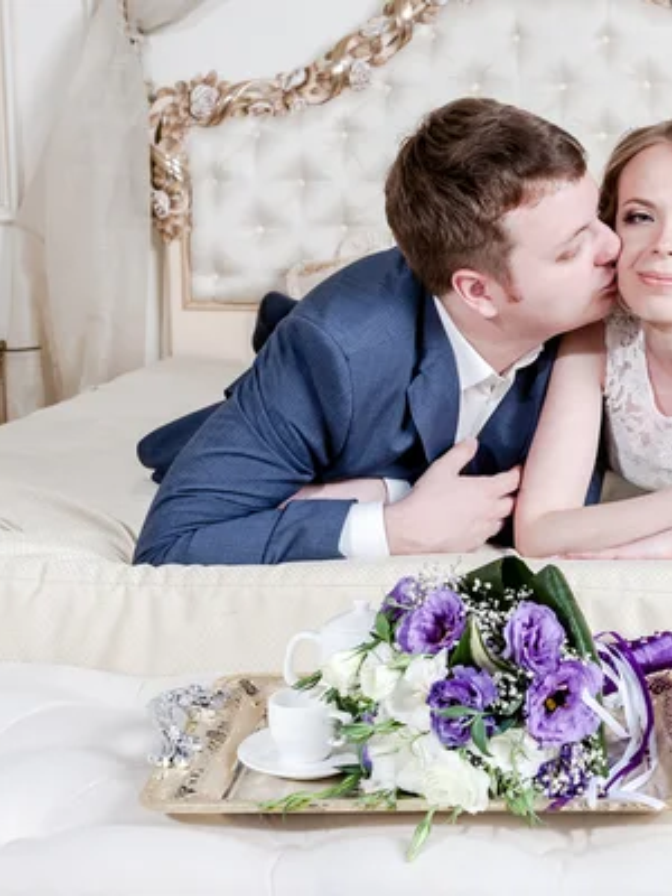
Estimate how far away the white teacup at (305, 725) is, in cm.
135.7
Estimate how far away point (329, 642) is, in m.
1.395
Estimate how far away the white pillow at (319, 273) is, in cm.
414.1
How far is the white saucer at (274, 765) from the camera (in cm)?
136.5
